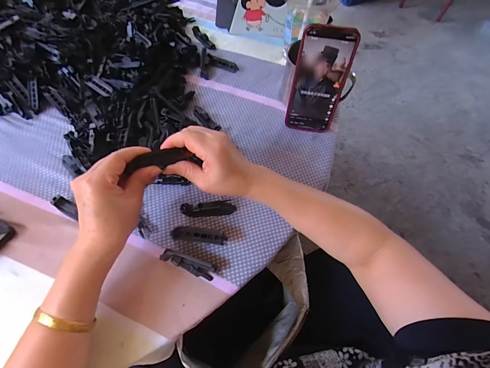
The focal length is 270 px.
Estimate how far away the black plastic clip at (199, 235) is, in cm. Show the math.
Endpoints: (170, 232), (228, 238)
True size ≈ 7.6 cm
Size in the image = √((228 - 170)² + (238 - 232)²) = 58 px
Distance = focal length × true size / size in the image = 270 × 7.6 / 58 = 35.4 cm
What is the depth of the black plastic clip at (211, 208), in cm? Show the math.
Endpoints: (180, 210), (236, 207)
True size ≈ 7.9 cm
Size in the image = √((236 - 180)² + (210 - 207)²) = 56 px
Distance = focal length × true size / size in the image = 270 × 7.9 / 56 = 38.1 cm
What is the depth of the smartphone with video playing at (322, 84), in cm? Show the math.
Endpoints: (334, 25), (313, 131)
True size ≈ 16.3 cm
Size in the image = √((334 - 313)² + (131 - 25)²) = 108 px
Distance = focal length × true size / size in the image = 270 × 16.3 / 108 = 40.8 cm
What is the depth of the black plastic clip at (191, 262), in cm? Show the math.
Endpoints: (159, 256), (213, 276)
True size ≈ 7.1 cm
Size in the image = √((213 - 159)² + (276 - 256)²) = 58 px
Distance = focal length × true size / size in the image = 270 × 7.1 / 58 = 33.1 cm
